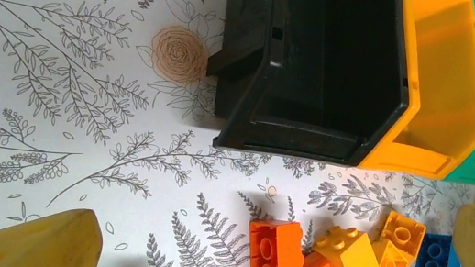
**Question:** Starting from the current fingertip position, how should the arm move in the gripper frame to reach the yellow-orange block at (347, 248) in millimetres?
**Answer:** 52 mm to the right, 136 mm down and 108 mm forward

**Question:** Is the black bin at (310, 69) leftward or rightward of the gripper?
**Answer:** right

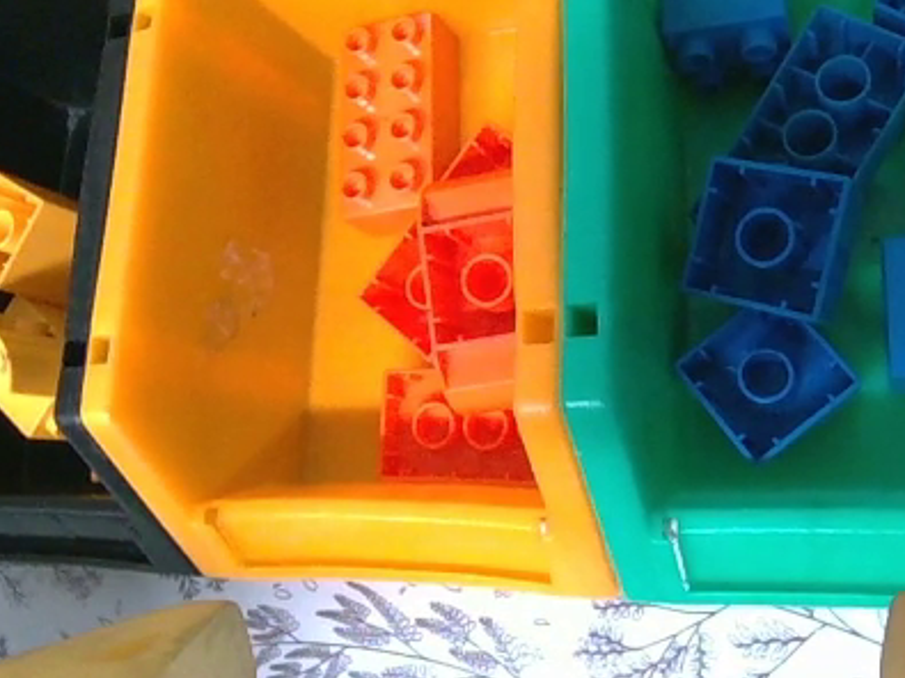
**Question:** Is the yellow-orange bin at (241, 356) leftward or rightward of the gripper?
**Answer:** left

